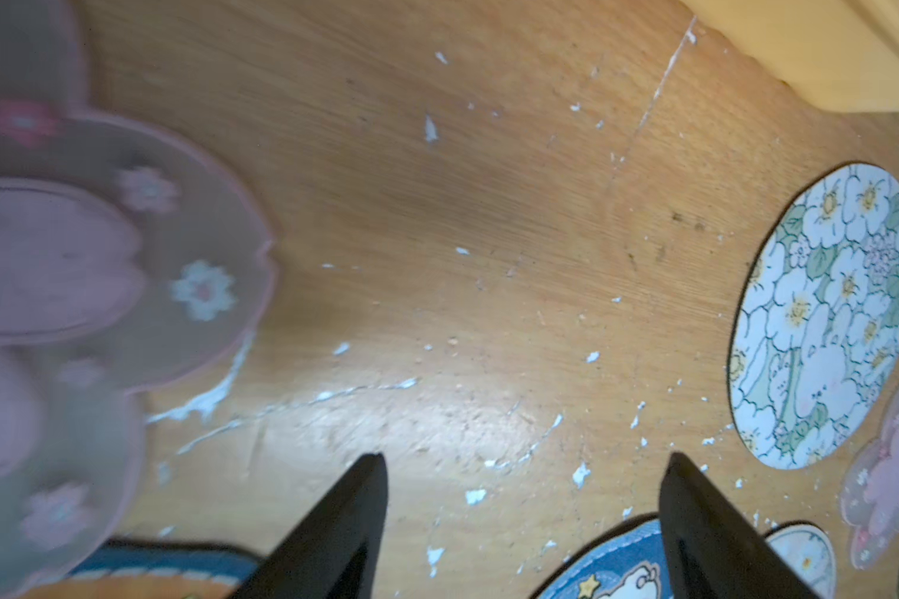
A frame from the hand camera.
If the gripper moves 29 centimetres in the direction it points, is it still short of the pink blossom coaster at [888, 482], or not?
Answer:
no
